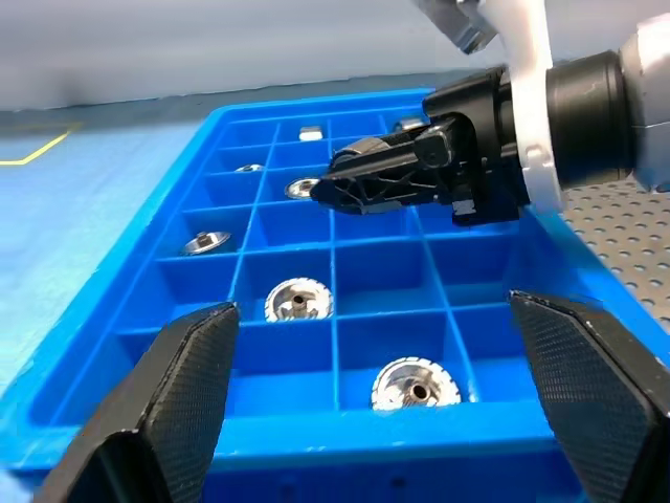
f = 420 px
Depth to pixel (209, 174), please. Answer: Pixel (209, 174) sits about 0.314m away.
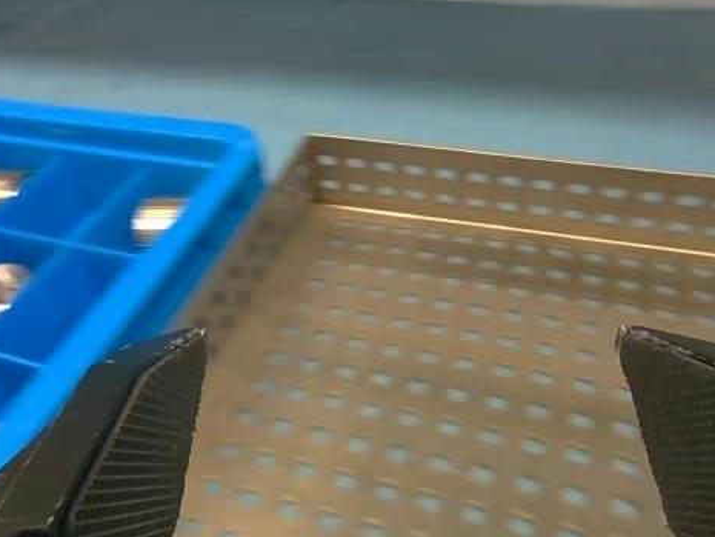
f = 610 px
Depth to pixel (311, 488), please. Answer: Pixel (311, 488) sits about 0.222m away.
